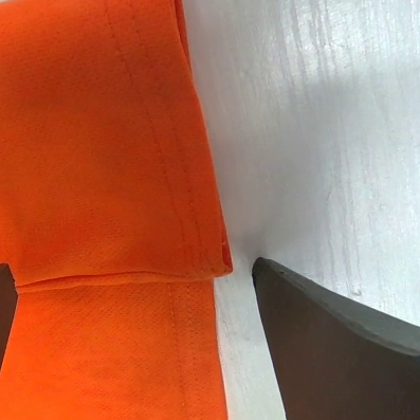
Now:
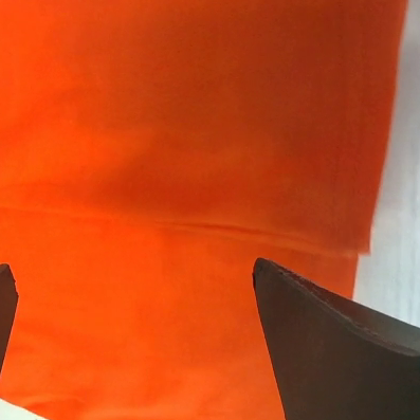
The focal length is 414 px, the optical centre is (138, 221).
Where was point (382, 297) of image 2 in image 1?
[259, 392]
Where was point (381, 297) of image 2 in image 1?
[258, 392]
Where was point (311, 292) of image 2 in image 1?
on the gripper
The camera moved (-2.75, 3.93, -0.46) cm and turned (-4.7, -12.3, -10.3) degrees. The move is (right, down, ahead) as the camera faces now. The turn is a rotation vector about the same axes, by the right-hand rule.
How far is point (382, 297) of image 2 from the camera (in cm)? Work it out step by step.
In image 1: (259, 392)
Lens distortion: small
Without the rotation = (259, 392) rotated by (4.7, 12.3, 10.3) degrees = (324, 393)
Disparity in y = 393 - 297 = 96 px
Pixels from centre = 393 - 221 = 172 px
Depth = (focal length * move down - pixels from centre * move ahead) / disparity = (414 * 3.93 - 172 * (-0.46)) / 96 = (1627.02 - (-79.12)) / 96 = 1706.14 / 96 = 17.8 cm
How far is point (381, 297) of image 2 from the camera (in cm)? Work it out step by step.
In image 1: (258, 392)
Lens distortion: small
Without the rotation = (258, 392) rotated by (4.7, 12.3, 10.3) degrees = (323, 393)
Disparity in y = 393 - 297 = 96 px
Pixels from centre = 393 - 221 = 172 px
Depth = (focal length * move down - pixels from centre * move ahead) / disparity = (414 * 3.93 - 172 * (-0.46)) / 96 = (1627.02 - (-79.12)) / 96 = 1706.14 / 96 = 17.8 cm
